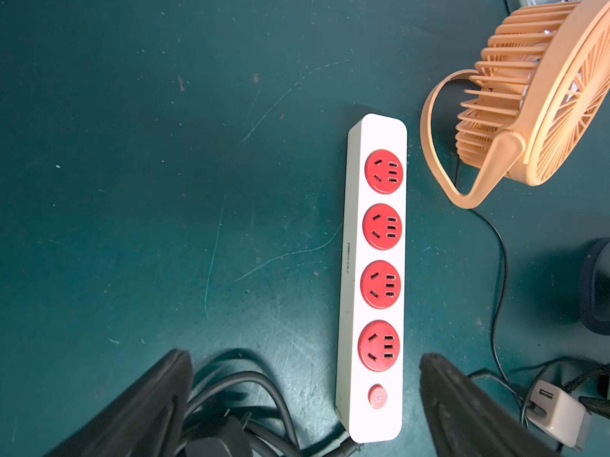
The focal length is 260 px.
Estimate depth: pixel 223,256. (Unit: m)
0.206 m

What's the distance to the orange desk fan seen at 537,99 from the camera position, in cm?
16.7 cm

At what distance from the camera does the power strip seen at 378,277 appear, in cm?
20.4 cm

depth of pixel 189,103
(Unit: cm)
20.9 cm

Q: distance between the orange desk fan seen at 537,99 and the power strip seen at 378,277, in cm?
15.6 cm

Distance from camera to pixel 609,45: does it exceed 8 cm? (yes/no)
yes

